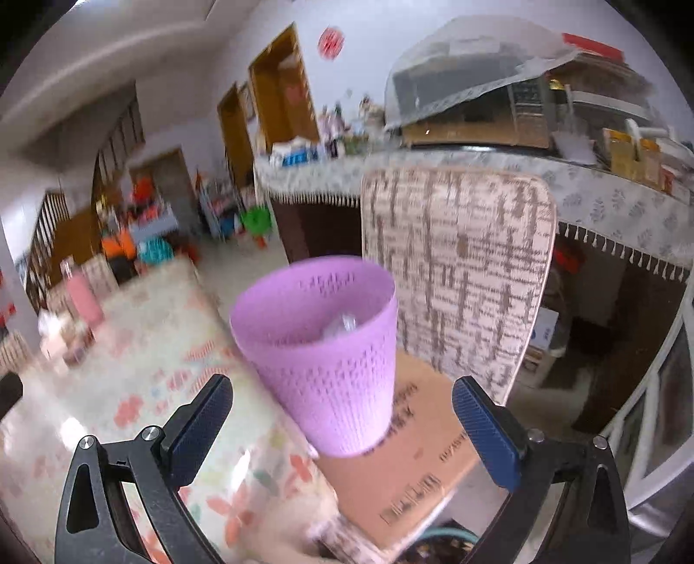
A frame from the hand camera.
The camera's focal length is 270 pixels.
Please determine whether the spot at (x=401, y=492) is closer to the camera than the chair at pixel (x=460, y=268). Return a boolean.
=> true
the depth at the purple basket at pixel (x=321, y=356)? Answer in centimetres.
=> 24.0 centimetres
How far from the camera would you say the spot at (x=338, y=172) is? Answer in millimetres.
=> 1040 millimetres
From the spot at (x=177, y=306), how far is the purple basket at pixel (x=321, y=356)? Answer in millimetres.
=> 348 millimetres
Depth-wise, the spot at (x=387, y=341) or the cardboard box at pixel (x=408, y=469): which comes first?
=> the spot at (x=387, y=341)
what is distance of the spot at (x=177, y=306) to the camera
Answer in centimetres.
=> 43.1 centimetres
